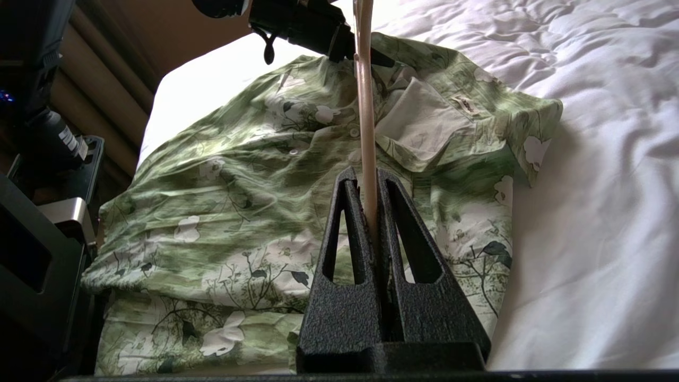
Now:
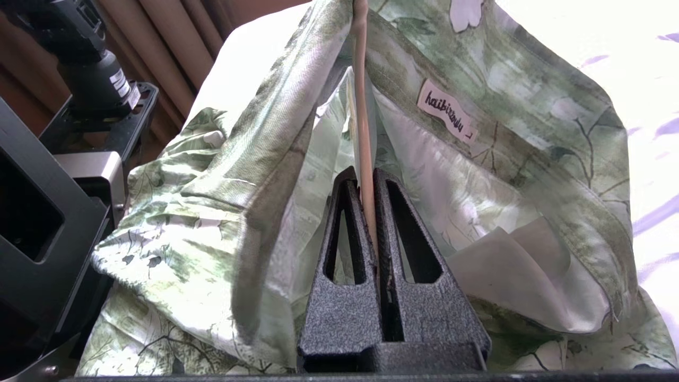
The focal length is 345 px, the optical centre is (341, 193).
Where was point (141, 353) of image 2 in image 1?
[154, 331]
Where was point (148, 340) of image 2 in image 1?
[157, 320]
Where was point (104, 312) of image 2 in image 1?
[109, 317]
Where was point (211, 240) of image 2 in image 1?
[191, 239]
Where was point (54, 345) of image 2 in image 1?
[64, 362]
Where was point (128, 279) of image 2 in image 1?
[128, 282]
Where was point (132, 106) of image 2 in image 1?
[83, 157]
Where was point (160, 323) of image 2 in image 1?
[164, 305]
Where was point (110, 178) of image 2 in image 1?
[80, 220]
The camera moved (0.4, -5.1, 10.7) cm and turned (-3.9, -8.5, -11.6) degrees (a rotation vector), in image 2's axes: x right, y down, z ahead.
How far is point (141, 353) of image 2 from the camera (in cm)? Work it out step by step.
Same point in image 1: (154, 331)
Lens distortion: small
Without the rotation = (154, 331) rotated by (3.9, 8.5, 11.6) degrees = (199, 265)
Parallax in y = 265 − 353 = -88 px
Pixels from centre = 265 − 193 = 72 px
Depth = (focal length × move down − pixels from centre × move ahead) / parallax = (345 × (-5.1) − 72 × 10.7) / (-88) = (-1759.5 − 770.4) / (-88) = -2529.9 / (-88) = 28.7 cm
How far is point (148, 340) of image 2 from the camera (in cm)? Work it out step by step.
Same point in image 1: (157, 320)
Lens distortion: small
Without the rotation = (157, 320) rotated by (3.9, 8.5, 11.6) degrees = (204, 256)
Parallax in y = 256 − 340 = -84 px
Pixels from centre = 256 − 193 = 63 px
Depth = (focal length × move down − pixels from centre × move ahead) / parallax = (345 × (-5.1) − 63 × 10.7) / (-84) = (-1759.5 − 674.1) / (-84) = -2433.6 / (-84) = 29.0 cm
